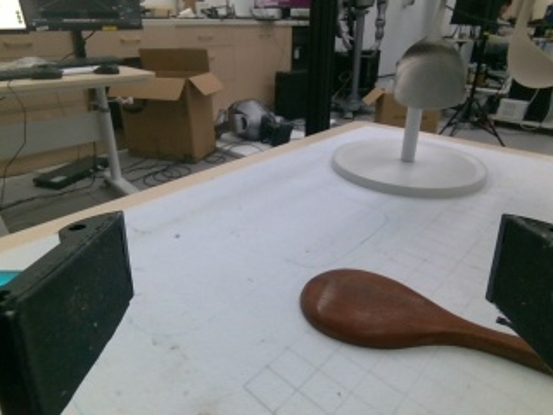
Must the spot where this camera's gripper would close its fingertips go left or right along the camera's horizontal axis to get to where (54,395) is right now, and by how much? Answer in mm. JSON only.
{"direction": "left", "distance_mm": 46}

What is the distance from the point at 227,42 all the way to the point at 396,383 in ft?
10.15

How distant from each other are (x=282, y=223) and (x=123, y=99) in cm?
218.4

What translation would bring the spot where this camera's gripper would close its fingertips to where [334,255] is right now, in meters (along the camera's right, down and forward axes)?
(0.044, 0.035, 0.223)

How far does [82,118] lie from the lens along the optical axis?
179.8 centimetres

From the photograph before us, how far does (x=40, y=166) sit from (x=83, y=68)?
1.01m

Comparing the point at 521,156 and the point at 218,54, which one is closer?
the point at 521,156

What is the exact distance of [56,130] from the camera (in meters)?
1.74

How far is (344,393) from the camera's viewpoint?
0.693ft

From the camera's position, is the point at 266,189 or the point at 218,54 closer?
the point at 266,189

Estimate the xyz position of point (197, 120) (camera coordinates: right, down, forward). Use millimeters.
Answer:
(-482, -535, 2294)

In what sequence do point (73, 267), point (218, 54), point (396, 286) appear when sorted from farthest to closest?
point (218, 54)
point (396, 286)
point (73, 267)

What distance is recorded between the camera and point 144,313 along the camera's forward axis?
0.27 metres

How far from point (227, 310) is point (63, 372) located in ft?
0.69

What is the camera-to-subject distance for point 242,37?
9.944 feet

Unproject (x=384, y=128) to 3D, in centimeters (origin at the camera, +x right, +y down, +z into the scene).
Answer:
(21.4, -15.6, 74.5)

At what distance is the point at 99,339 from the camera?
0.08 m

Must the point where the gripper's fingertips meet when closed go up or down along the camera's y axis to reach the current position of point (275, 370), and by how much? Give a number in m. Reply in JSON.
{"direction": "down", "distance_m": 0.091}

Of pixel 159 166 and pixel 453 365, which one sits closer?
pixel 453 365

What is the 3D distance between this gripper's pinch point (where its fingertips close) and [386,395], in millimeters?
148

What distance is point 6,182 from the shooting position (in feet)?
6.87

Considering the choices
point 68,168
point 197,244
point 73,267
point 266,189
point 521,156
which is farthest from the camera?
point 68,168

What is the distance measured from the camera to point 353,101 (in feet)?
12.36

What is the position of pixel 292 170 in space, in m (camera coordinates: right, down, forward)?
(0.023, -0.052, 0.524)

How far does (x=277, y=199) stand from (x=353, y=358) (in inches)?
9.28

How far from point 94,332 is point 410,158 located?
1.683 feet

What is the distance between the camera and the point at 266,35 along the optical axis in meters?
3.23
